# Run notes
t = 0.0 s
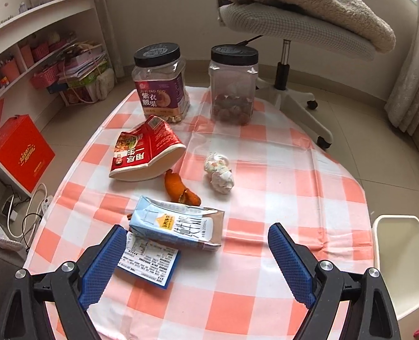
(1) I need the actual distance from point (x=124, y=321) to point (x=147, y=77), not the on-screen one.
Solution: 0.414 meters
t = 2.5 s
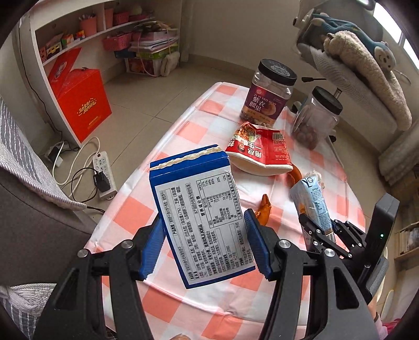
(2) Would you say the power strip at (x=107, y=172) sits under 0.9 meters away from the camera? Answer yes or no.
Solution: Yes
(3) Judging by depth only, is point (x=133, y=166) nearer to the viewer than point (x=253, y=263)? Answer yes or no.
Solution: No
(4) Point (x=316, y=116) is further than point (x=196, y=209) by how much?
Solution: 0.208 meters
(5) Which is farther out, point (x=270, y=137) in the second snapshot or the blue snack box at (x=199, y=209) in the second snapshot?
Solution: Point (x=270, y=137) in the second snapshot
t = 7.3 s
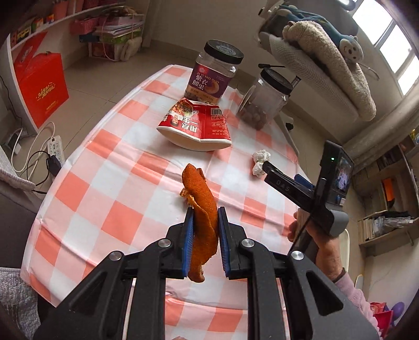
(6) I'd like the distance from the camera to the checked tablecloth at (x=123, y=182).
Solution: 0.253 meters
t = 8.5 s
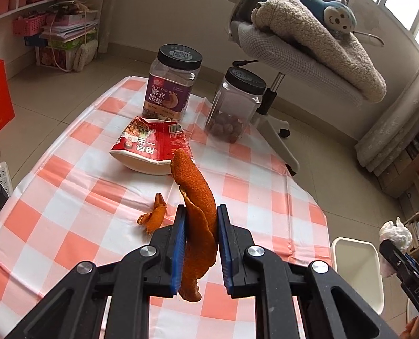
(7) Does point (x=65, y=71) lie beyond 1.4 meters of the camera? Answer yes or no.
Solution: No
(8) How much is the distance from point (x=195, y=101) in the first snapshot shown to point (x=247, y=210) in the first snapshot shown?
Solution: 0.317 meters
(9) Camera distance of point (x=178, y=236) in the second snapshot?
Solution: 0.105 meters
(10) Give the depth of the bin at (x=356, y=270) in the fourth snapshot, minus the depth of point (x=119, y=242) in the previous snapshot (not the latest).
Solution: 0.258 meters
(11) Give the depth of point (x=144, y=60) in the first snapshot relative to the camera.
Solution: 0.295 meters
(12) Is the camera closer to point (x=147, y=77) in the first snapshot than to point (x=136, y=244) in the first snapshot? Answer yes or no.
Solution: No
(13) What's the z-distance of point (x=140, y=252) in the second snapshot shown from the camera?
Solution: 0.072 meters
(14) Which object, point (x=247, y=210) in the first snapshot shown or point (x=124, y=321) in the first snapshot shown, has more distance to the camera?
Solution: Point (x=247, y=210) in the first snapshot shown
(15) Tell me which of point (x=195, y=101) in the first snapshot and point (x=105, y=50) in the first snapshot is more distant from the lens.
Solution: Point (x=105, y=50) in the first snapshot
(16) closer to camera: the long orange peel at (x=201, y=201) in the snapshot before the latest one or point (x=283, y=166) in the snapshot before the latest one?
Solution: The long orange peel at (x=201, y=201) in the snapshot before the latest one
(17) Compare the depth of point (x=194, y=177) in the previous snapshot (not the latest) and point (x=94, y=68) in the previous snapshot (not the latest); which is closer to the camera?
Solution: Point (x=194, y=177) in the previous snapshot (not the latest)
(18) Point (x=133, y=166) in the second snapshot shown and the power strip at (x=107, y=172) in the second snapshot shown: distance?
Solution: 0.110 meters
